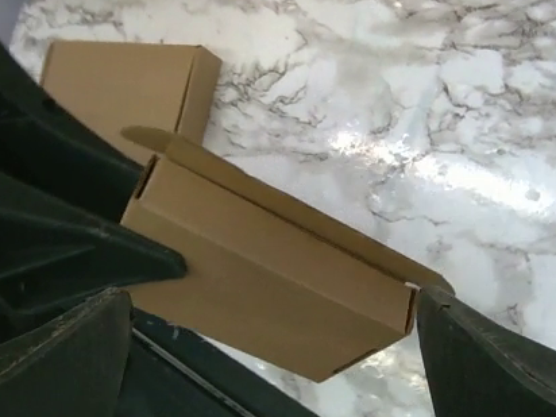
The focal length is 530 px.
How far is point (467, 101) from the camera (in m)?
0.347
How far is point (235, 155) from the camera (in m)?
0.436
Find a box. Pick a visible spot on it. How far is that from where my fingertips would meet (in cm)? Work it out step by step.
Where the fingertips would meet: pixel (272, 301), depth ≈ 14.9 cm
Box: pixel (285, 285), depth ≈ 22.2 cm
Ahead = object depth − fingertip depth = 22.2 − 14.9 = 7.3 cm
Right of the fingertips ≈ 0.3 cm
Down from the fingertips ≈ 0.3 cm
Distance = √(ahead² + right² + down²) = √(7.3² + 0.3² + 0.3²) = 7.3 cm
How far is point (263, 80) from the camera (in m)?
0.431
